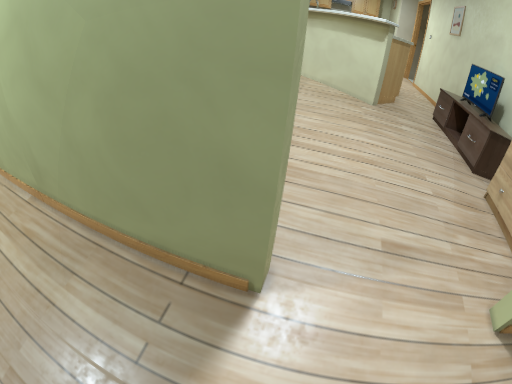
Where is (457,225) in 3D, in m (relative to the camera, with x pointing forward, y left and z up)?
(1.174, -1.214, -0.202)

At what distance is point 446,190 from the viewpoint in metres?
1.447

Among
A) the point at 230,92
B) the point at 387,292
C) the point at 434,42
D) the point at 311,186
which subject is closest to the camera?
the point at 230,92

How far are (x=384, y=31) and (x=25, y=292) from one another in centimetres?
357.8

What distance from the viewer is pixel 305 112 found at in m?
2.251

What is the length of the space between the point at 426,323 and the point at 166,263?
1.064 metres

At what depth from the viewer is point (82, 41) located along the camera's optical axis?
45.2 cm

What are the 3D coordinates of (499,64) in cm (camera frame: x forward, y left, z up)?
(156.4, -264.5, 138.5)

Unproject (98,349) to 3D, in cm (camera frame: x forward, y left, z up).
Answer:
(61.1, 52.4, -52.4)

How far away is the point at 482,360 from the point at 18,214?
2.411 meters

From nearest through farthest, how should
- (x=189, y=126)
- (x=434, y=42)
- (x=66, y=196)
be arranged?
(x=189, y=126) < (x=66, y=196) < (x=434, y=42)

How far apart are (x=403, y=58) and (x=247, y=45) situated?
3247mm

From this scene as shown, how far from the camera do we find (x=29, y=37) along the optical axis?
1.558 feet

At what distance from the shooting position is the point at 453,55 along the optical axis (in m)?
2.644

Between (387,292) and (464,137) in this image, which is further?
(464,137)

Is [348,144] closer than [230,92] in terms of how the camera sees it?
No

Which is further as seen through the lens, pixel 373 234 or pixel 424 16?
pixel 424 16

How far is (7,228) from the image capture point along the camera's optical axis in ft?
3.002

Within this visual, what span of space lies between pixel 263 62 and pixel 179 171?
1.130 feet

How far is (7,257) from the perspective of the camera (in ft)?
2.577

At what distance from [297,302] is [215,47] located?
81.6 cm

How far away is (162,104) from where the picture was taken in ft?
1.665

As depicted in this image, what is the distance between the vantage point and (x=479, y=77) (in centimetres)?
174.3
